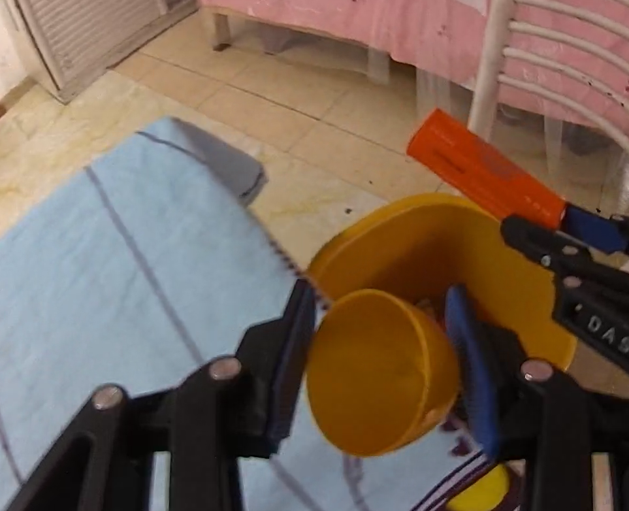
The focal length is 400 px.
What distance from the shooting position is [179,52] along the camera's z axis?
177.8 centimetres

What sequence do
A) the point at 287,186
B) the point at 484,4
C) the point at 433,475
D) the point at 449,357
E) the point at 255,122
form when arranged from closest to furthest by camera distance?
the point at 449,357, the point at 433,475, the point at 484,4, the point at 287,186, the point at 255,122

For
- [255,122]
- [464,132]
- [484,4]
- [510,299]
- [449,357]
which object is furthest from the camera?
[255,122]

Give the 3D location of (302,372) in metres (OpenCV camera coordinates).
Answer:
(-0.004, 0.030, 0.099)

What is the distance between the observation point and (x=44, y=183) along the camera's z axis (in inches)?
56.27

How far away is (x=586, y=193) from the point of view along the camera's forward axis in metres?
1.083

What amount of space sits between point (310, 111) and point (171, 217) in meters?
1.256

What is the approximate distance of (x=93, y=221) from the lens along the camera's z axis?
270mm

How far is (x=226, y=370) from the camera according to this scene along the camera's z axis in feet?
0.272

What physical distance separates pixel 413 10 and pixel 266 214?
762mm

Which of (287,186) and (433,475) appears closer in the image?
(433,475)

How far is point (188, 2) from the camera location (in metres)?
1.966

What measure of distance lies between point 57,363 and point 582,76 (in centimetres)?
54.0

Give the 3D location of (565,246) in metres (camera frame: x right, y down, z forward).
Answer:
(0.115, -0.001, 0.160)

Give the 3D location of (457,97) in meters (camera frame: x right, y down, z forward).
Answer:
(0.452, -0.505, 1.159)

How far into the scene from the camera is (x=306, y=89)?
1.480m

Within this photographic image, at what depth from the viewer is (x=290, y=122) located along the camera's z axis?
1.397 metres

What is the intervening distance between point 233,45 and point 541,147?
1458mm

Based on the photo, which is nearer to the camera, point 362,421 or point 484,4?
point 362,421

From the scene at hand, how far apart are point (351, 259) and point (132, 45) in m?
2.126

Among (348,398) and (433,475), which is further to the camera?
(433,475)

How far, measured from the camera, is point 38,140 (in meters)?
1.601

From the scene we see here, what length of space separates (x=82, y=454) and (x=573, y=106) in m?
0.499
